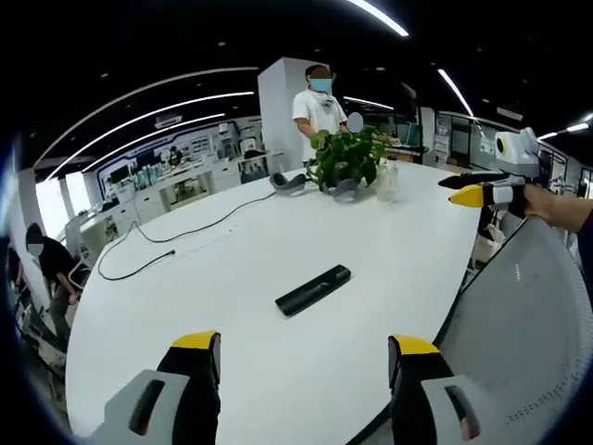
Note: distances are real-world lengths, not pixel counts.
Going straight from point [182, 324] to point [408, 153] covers 97.0 inches.
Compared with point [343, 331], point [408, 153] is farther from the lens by 64.3 inches.
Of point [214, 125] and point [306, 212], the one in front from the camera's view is point [306, 212].
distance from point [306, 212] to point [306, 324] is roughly 16.8 inches
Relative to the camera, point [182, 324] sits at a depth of 11.2 inches.
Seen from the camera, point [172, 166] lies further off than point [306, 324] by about 149.1 inches.
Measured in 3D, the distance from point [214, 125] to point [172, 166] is 67.4 inches.
